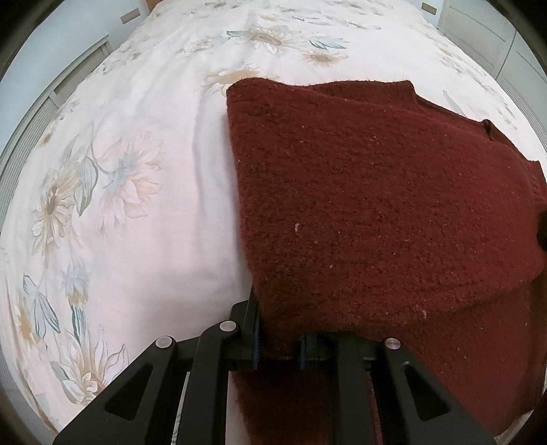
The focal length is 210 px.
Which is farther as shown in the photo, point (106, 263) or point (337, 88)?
point (337, 88)

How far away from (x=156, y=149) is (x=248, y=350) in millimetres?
166

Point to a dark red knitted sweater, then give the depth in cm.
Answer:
[376,205], 10.1 cm

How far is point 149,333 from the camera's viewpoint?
0.324ft

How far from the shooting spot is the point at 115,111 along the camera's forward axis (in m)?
0.18

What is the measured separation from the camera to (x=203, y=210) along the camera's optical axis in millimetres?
124

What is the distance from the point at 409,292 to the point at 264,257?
0.07 m

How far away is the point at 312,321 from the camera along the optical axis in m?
0.08

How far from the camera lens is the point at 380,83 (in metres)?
0.14

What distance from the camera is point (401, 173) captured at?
0.362ft

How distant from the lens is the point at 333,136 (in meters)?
0.11

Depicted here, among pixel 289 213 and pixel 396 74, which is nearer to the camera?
pixel 289 213

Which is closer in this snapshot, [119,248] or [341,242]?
[341,242]

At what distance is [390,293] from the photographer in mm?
86

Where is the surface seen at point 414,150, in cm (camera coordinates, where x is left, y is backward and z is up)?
(-10.0, -11.6, 5.8)

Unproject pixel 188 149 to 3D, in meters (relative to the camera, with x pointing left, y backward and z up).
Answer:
(0.066, -0.143, 0.064)

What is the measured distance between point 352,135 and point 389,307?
10.2 cm

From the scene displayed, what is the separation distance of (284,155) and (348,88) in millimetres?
108

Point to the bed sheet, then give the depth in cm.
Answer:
[136,170], 14.1 cm
